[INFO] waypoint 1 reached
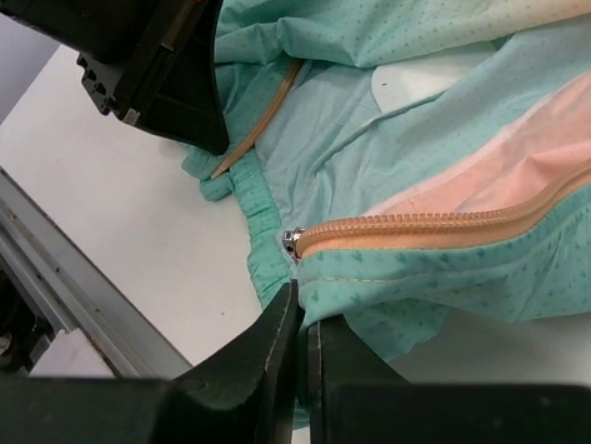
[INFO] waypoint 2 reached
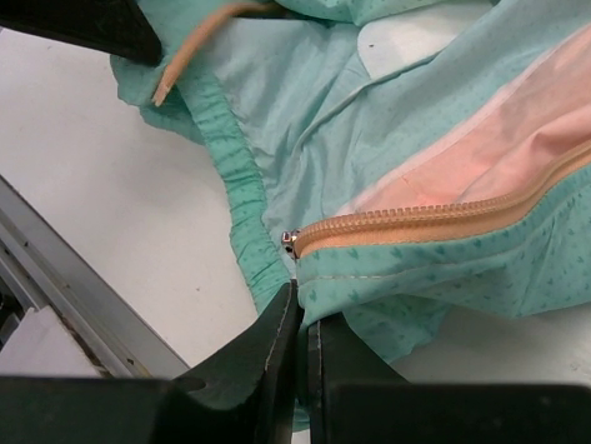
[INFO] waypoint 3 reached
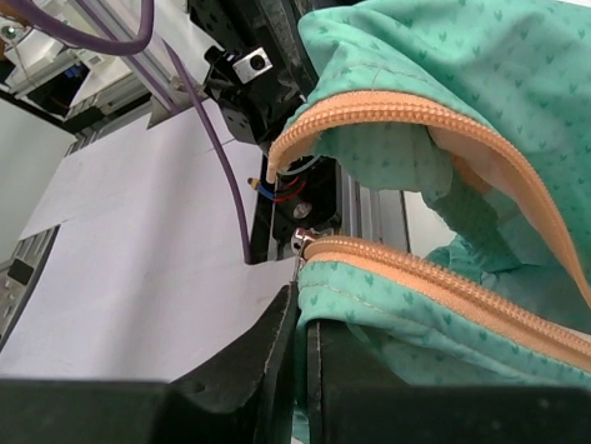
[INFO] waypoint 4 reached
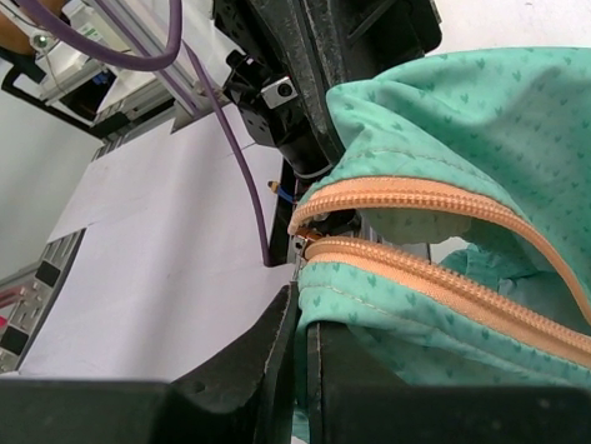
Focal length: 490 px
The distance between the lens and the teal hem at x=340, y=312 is 4.2 in.
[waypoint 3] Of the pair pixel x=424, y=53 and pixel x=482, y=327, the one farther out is pixel x=424, y=53.
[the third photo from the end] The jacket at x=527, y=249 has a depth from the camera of 5.7 in.
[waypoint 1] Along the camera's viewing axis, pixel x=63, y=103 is 23.8 in out.
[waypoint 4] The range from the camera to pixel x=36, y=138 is 105.6 in.
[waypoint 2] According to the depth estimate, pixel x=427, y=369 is 7.9 in from the camera.
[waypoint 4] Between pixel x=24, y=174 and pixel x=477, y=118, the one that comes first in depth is pixel x=477, y=118.
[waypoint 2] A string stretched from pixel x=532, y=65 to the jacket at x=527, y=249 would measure 4.9 in.
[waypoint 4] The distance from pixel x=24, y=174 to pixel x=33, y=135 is 8.6 in.
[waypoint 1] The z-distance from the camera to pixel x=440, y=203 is 9.3 in.
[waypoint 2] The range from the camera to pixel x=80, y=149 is 17.0 in.
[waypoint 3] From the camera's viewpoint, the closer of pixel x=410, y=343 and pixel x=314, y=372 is pixel x=314, y=372.
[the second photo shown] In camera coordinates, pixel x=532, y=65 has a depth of 9.0 in.
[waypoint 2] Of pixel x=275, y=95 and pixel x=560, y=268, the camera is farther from pixel x=275, y=95.
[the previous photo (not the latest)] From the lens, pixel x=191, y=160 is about 26.8 in away.
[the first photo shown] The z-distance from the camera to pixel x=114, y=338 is 14.0 in.
